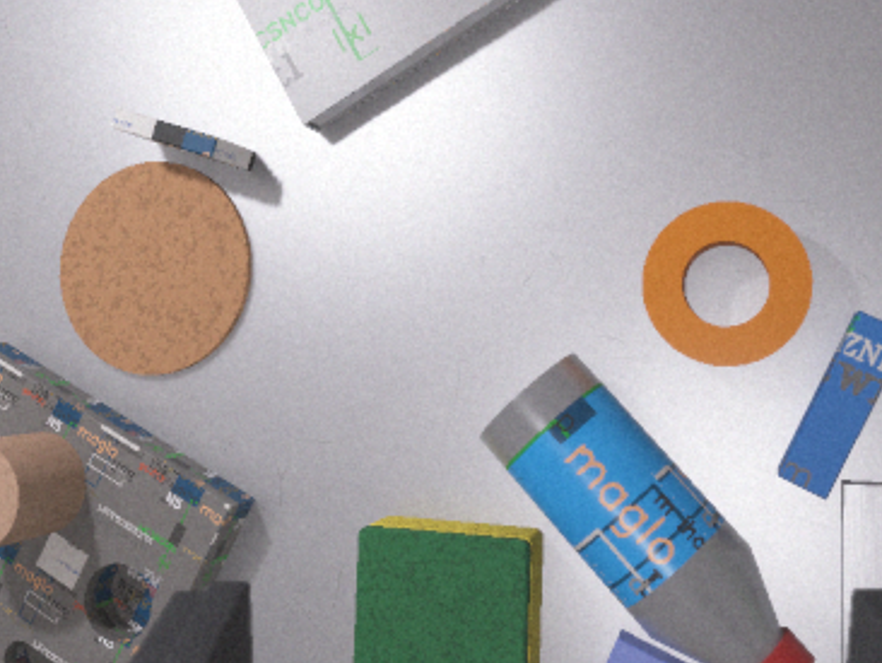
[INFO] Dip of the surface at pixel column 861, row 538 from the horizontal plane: 0°
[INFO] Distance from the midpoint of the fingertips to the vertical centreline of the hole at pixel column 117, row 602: 244 mm
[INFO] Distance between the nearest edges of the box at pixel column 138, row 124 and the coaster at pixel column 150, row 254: 6 mm
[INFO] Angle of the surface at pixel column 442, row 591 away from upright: 90°
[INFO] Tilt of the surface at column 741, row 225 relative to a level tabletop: 0°
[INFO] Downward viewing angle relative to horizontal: 73°
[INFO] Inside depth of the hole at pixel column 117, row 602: 20 mm
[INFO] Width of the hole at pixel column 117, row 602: 34 mm
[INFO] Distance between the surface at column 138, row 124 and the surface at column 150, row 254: 63 mm
